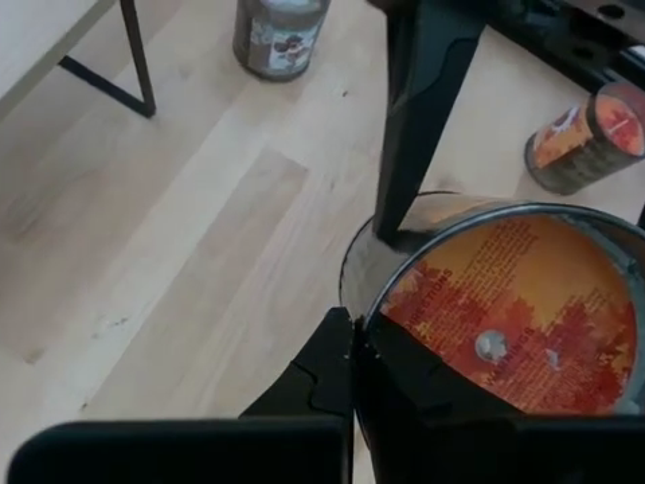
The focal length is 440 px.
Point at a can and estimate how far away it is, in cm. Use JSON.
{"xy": [605, 135], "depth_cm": 37.5}
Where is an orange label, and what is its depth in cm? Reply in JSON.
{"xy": [512, 301], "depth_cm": 11.4}
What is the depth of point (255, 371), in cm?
34.0
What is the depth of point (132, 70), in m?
0.384
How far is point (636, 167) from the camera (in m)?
0.494
